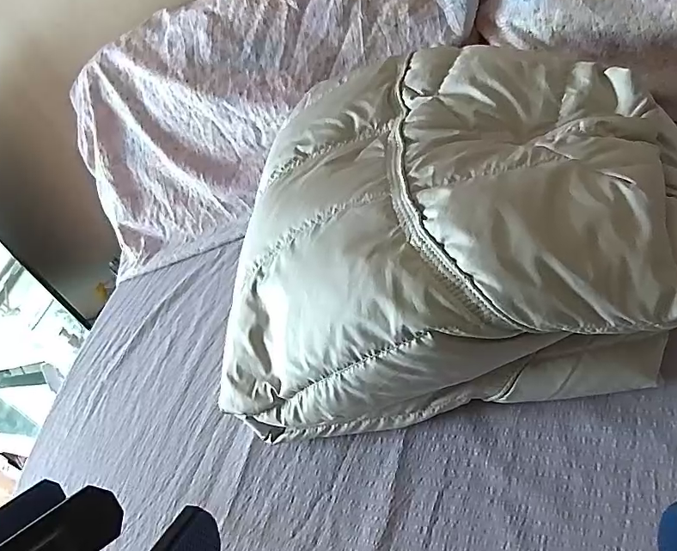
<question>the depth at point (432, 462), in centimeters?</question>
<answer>The camera is 29.2 centimeters from point (432, 462).</answer>
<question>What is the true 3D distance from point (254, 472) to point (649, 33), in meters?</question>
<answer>About 0.464 meters, straight-line.</answer>
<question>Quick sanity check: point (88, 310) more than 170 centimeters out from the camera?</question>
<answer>No.</answer>
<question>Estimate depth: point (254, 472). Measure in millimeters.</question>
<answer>358 millimeters.</answer>
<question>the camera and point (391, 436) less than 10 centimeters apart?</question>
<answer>No.</answer>
